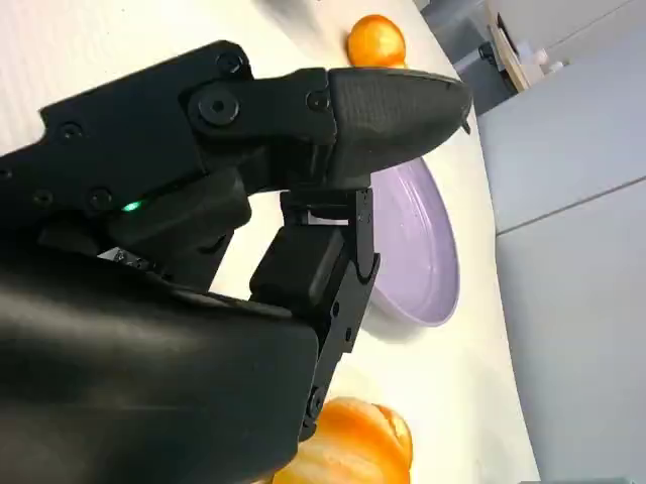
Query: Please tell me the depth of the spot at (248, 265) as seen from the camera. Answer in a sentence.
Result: Its depth is about 20.2 cm.
